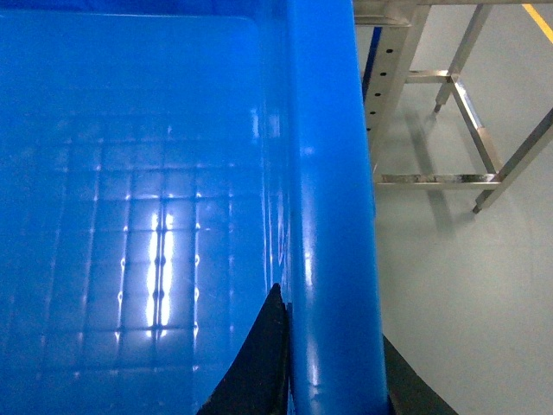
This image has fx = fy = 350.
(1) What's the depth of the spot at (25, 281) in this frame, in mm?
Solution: 207 mm
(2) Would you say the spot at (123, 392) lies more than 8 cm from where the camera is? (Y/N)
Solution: Y
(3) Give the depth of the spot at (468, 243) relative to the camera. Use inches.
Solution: 47.0 in
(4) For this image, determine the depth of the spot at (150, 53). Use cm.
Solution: 25.9 cm
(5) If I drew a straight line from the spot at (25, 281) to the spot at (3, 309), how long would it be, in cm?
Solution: 1.8 cm
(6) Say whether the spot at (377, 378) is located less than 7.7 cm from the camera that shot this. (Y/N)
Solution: Y
